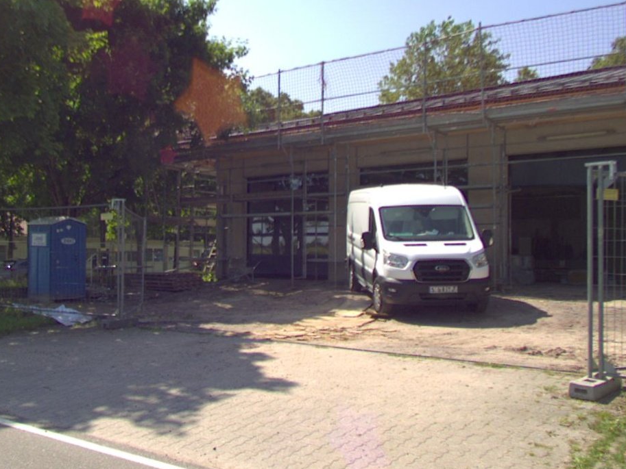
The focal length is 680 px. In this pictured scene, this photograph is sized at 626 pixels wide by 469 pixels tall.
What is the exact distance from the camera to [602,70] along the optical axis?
16.0m

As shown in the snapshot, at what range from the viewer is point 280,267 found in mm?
23698

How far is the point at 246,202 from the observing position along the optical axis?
76.9ft

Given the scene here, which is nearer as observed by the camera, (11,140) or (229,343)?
(229,343)

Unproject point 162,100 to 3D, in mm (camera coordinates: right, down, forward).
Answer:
(-3748, -3273, 16770)

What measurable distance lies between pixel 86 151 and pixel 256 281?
7911mm

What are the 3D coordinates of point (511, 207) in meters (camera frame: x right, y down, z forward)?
(5.14, -0.69, 19.17)

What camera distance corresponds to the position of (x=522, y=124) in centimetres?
1935

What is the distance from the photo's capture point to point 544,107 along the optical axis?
54.8 feet

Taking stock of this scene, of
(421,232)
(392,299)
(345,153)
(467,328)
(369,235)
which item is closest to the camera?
(467,328)

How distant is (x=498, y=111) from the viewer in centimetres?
1717

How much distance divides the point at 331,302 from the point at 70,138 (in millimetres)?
7484

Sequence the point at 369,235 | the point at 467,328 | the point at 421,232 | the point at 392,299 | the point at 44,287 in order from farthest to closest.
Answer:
the point at 44,287, the point at 421,232, the point at 369,235, the point at 392,299, the point at 467,328

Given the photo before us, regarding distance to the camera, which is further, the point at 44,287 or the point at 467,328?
the point at 44,287

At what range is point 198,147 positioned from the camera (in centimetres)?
1918

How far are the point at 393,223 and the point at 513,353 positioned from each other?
6054mm

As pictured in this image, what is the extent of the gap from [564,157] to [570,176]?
567 millimetres

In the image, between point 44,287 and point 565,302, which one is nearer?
point 565,302

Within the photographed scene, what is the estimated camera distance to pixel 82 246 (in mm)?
17562

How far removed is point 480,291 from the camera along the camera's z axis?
1231 cm

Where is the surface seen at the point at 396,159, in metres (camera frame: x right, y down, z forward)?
(2.43, -2.18, 21.20)

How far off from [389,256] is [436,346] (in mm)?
3451

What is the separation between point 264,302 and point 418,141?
7.54m
